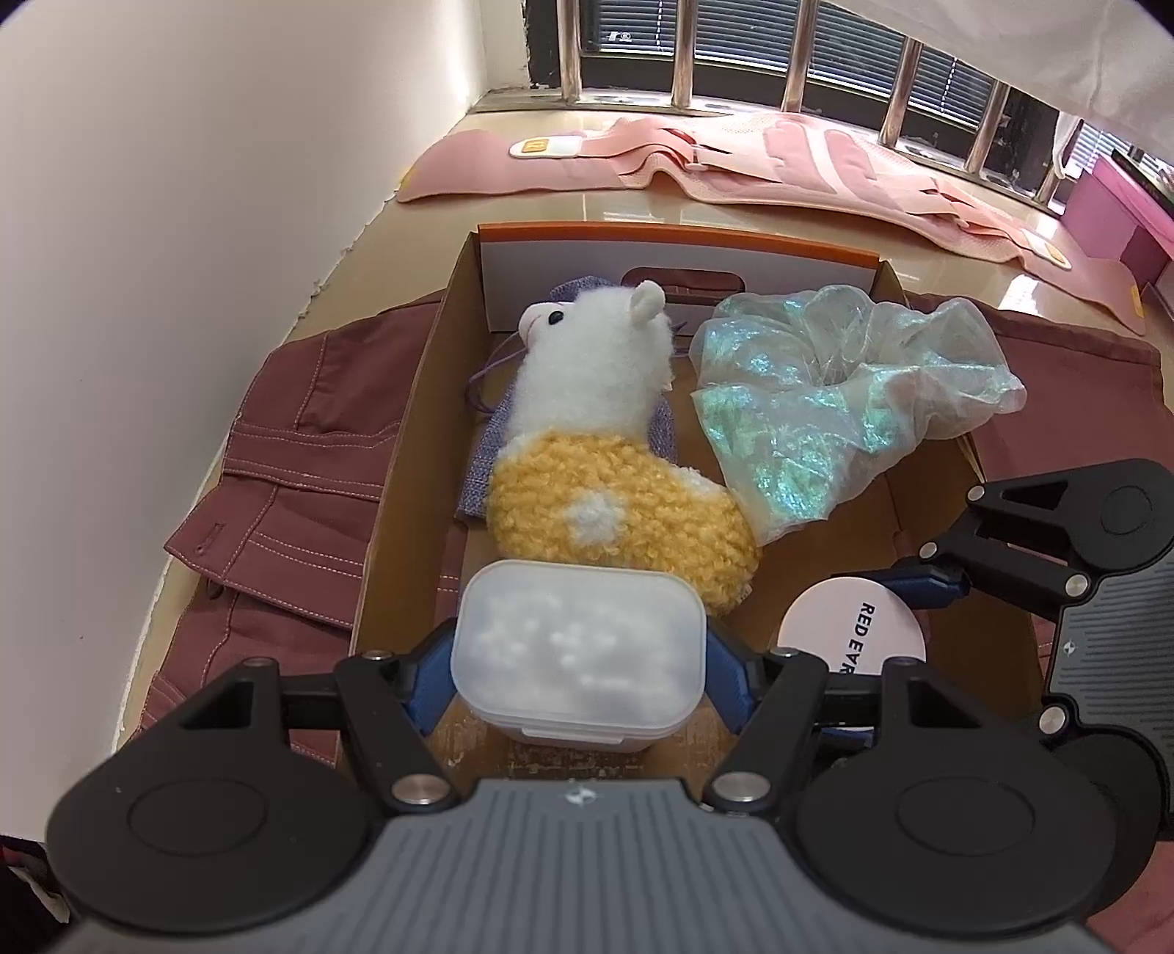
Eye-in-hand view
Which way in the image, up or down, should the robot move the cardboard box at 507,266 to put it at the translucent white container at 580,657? down
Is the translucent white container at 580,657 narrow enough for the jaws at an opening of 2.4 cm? Nope.
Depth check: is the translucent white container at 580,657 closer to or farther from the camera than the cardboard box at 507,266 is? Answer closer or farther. closer
